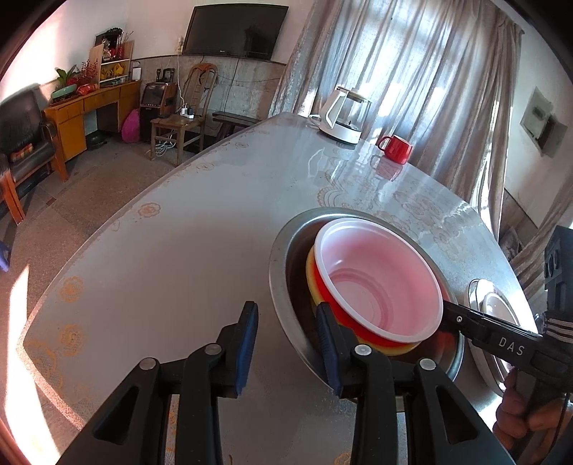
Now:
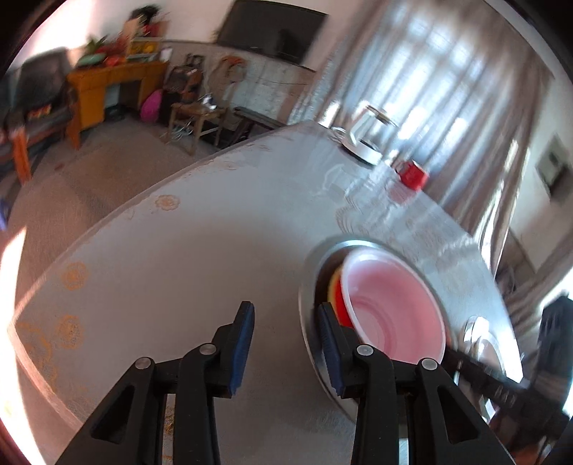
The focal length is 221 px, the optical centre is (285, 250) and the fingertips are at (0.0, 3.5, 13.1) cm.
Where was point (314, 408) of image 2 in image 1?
[316, 392]
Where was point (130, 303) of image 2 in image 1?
[123, 305]
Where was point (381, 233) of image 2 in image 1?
[371, 209]
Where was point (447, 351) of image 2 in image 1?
[446, 309]
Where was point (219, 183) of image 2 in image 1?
[197, 184]
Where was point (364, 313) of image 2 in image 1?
[355, 285]
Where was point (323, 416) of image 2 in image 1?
[324, 398]
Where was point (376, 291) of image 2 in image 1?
[362, 262]
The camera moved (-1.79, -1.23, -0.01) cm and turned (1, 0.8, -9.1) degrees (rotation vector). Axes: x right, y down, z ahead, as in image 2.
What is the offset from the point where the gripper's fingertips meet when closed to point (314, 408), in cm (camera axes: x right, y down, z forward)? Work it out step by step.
In image 1: (316, 392)
Lens distortion: too large to triangulate
Depth ~ 12.7 cm
Right of the camera ~ 2.1 cm
Down from the camera ~ 11.4 cm
From the fingertips = (right, down, depth) - fingertips = (2.1, 11.4, 12.7) - (0.0, 3.5, 13.1) = (2.1, 7.9, -0.4) cm
Is that point where the fingertips would close? no
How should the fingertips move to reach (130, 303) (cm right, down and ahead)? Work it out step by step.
In image 1: (123, 305)
Lens distortion: too large to triangulate
Depth ~ 12.3 cm
Right of the camera ~ -10.8 cm
Down from the camera ~ 3.7 cm
From the fingertips = (right, down, depth) - fingertips = (-10.8, 3.7, 12.3) - (0.0, 3.5, 13.1) = (-10.8, 0.2, -0.8) cm
Is that point where the fingertips would close? no
